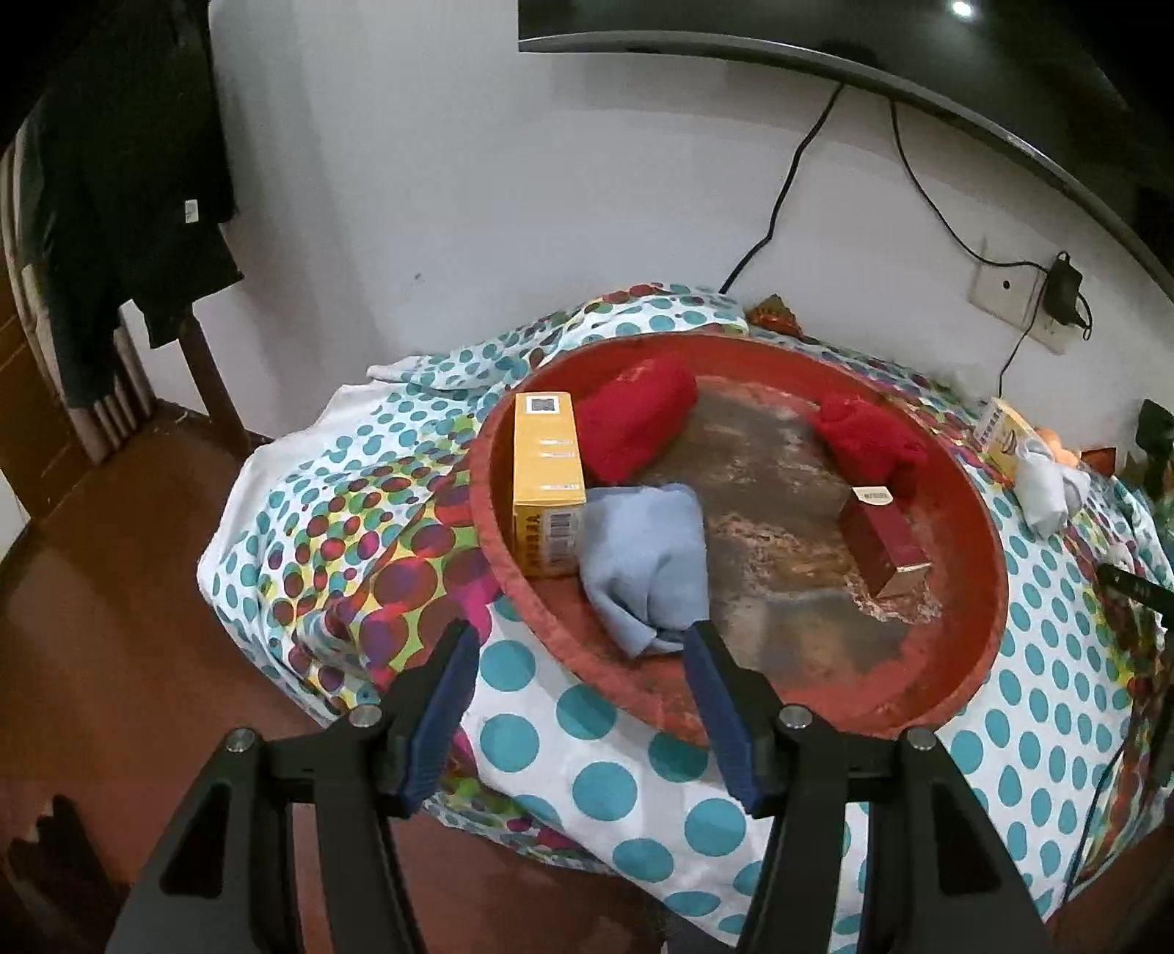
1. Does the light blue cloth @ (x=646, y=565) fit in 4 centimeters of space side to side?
no
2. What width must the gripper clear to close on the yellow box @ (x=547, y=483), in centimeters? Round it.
About 3 centimeters, judging by the image.
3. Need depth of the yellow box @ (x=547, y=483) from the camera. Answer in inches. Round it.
Approximately 8 inches.
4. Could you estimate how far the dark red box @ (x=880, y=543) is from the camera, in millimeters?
Looks like 205 millimeters.
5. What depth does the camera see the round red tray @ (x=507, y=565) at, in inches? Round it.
The depth is 7 inches.
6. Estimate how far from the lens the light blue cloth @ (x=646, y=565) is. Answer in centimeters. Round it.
17 centimeters, roughly.
